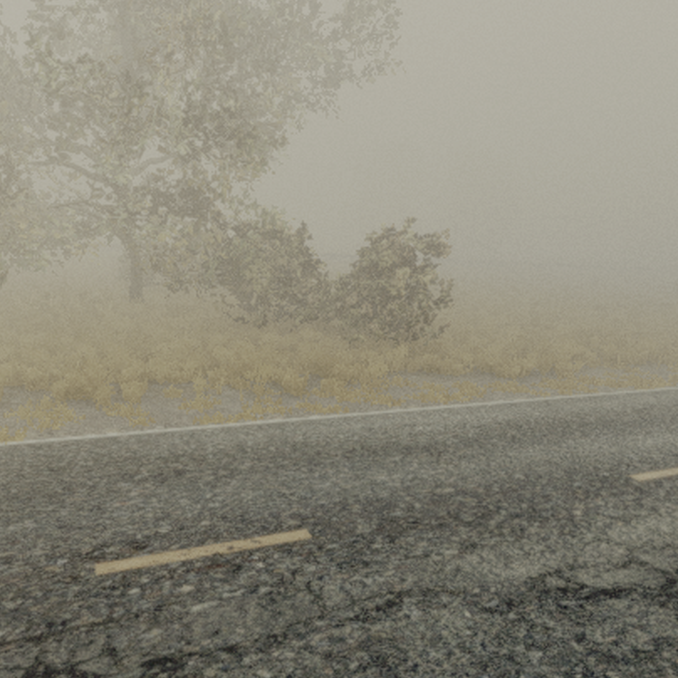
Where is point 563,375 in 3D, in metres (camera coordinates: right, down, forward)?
(5.83, 1.05, 14.93)

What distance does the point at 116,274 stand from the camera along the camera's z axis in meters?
27.2

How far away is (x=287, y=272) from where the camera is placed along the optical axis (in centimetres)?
1821

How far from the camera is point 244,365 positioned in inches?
476

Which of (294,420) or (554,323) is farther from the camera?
(554,323)

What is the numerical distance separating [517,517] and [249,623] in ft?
12.2

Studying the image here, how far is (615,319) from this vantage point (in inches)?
903

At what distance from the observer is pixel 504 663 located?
4.26 meters

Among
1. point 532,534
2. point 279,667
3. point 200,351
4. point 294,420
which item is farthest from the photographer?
point 200,351

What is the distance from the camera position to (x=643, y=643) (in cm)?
473

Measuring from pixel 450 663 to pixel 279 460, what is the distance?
3.88m

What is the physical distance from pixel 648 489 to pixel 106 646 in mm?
7299

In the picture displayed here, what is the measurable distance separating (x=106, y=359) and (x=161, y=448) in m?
4.90

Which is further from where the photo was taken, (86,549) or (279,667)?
(86,549)

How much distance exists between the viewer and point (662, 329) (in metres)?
23.4

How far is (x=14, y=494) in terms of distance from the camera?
5.82 metres

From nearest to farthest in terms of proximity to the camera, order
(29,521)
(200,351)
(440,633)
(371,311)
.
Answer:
(440,633), (29,521), (200,351), (371,311)

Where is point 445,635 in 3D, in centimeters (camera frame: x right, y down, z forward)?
(90, 255, 447)
